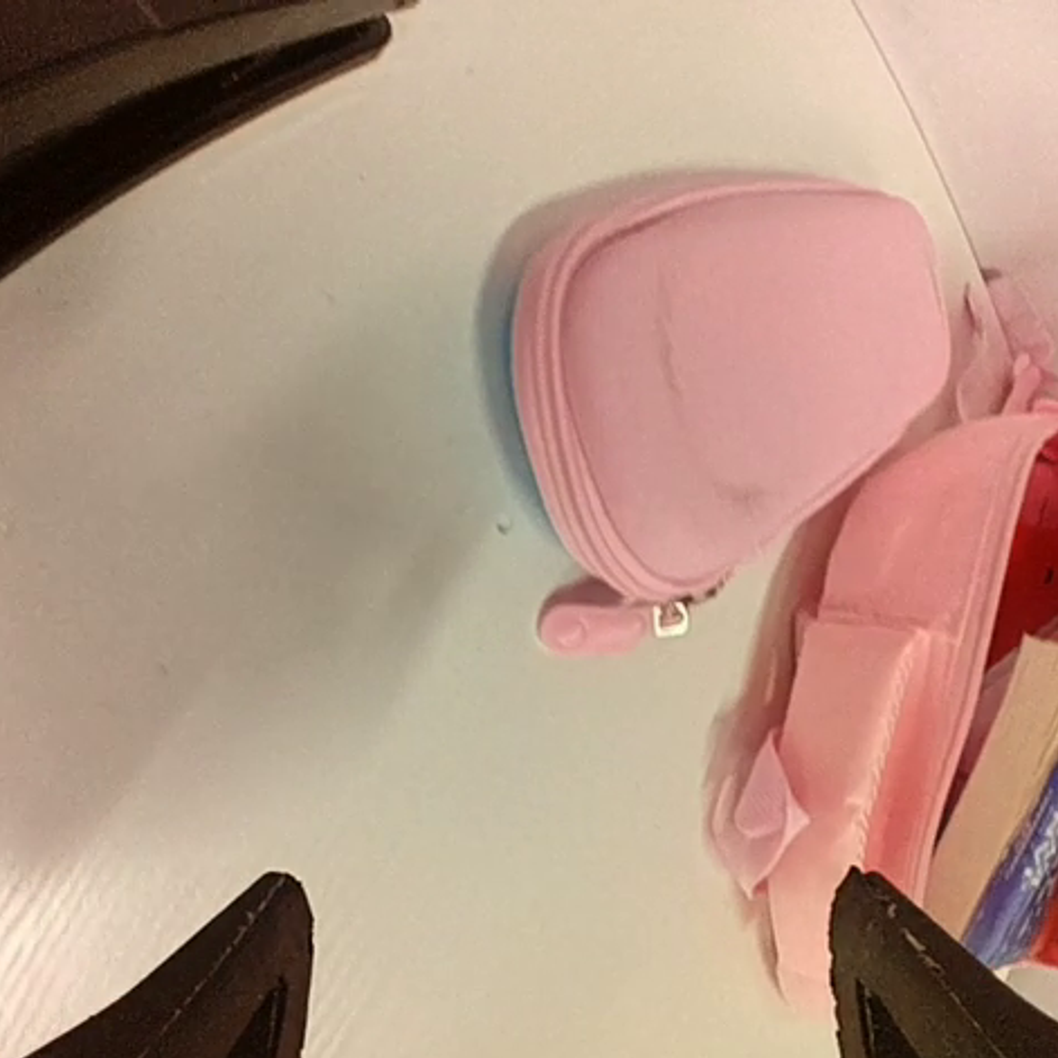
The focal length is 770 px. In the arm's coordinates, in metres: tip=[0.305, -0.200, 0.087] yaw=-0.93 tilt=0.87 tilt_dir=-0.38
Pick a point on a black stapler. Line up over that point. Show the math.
Black stapler: pixel (64, 135)
Going straight down, the gripper lands at: (301, 752)
Error right in the picture ≈ -0.056 m
Error up in the picture ≈ 0.124 m
Picture right, in the arm's axes = (cos(yaw), sin(yaw)) = (cos(-0.93), sin(-0.93)) = (0.598, -0.802)
Picture up, in the arm's axes = (-sin(yaw), cos(yaw)) = (0.802, 0.598)
Move = error right × picture right + error up × picture up = -0.056 × (0.598, -0.802) + 0.124 × (0.802, 0.598) = (0.066, 0.119) m
Goal = tip + move = (0.305, -0.200) + (0.066, 0.119) = (0.371, -0.081) m
Distance to move = √(0.066² + 0.119²) = 0.136 m
Lined up to begin with (within 0.02 m)? 0.136 ≥ 0.02, so no
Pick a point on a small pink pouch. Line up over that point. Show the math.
Small pink pouch: pixel (731, 342)
Going straight down, the gripper lands at: (301, 752)
Error right in the picture ≈ 0.100 m
Error up in the picture ≈ 0.096 m
Picture right, in the arm's axes = (cos(yaw), sin(yaw)) = (cos(-0.93), sin(-0.93)) = (0.598, -0.802)
Picture up, in the arm's axes = (-sin(yaw), cos(yaw)) = (0.802, 0.598)
Move = error right × picture right + error up × picture up = 0.100 × (0.598, -0.802) + 0.096 × (0.802, 0.598) = (0.137, -0.023) m
Goal = tip + move = (0.305, -0.200) + (0.137, -0.023) = (0.442, -0.223) m
Distance to move = √(0.137² + (-0.023)²) = 0.139 m
Lined up to begin with (within 0.02 m)? 0.139 ≥ 0.02, so no
